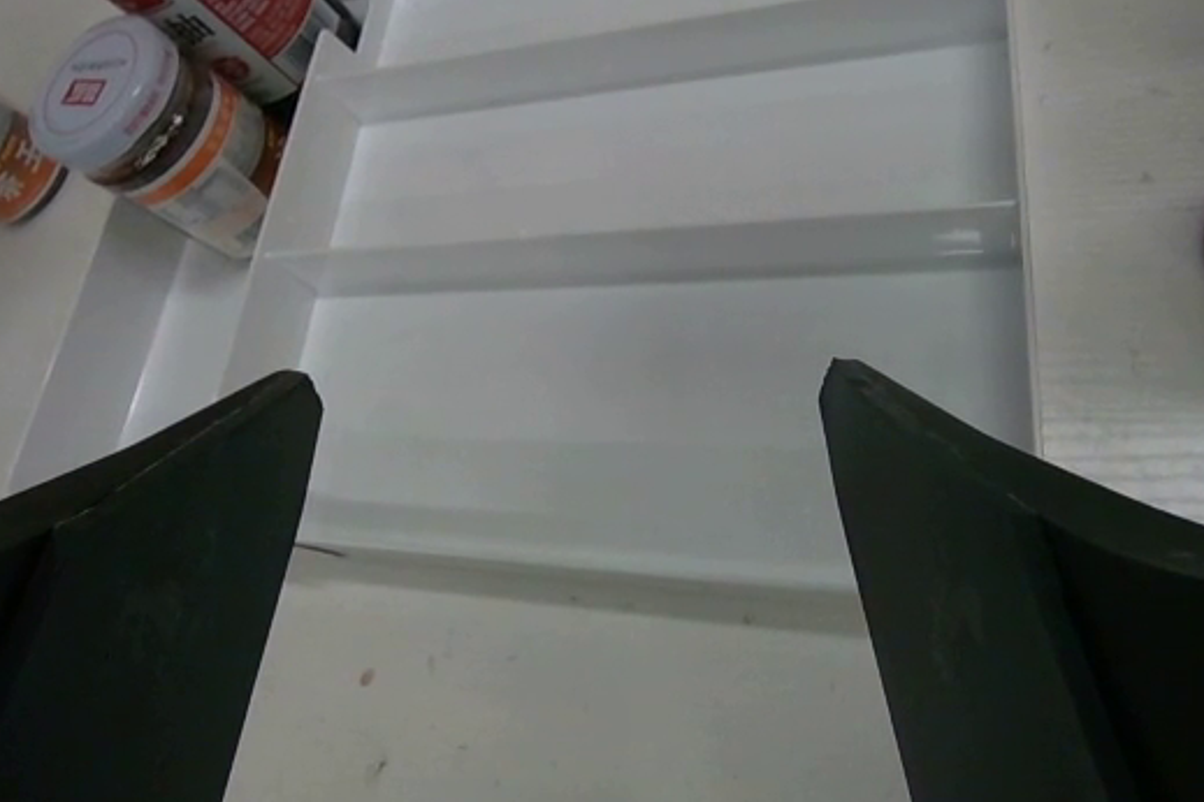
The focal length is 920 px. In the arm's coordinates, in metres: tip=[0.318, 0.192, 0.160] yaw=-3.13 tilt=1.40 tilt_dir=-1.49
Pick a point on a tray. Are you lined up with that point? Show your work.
Tray: pixel (657, 144)
Spot straight below the gripper: (785, 550)
Gap right in the picture ≈ -0.027 m
Gap up in the picture ≈ 0.145 m
Picture right, in the arm's axes = (cos(yaw), sin(yaw)) = (cos(-3.13), sin(-3.13)) = (-1.000, -0.012)
Picture up, in the arm's axes = (-sin(yaw), cos(yaw)) = (0.012, -1.000)
Move = gap right × picture right + gap up × picture up = -0.027 × (-1.000, -0.012) + 0.145 × (0.012, -1.000) = (0.029, -0.145) m
Target = tip + move = (0.318, 0.192) + (0.029, -0.145) = (0.347, 0.047) m
Length of the move = √(0.029² + (-0.145)²) = 0.148 m
Lined up (within 0.02 m)? 0.148 ≥ 0.02, so no
